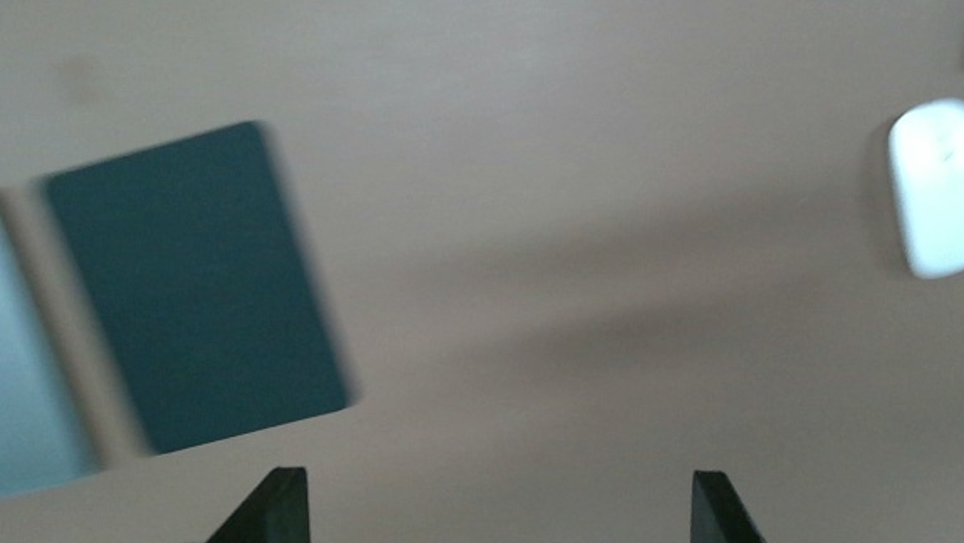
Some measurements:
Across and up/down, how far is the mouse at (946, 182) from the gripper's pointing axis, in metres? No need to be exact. right 0.27 / up 0.08
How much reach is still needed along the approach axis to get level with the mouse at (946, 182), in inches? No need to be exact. 10
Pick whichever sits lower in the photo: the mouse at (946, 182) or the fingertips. the fingertips
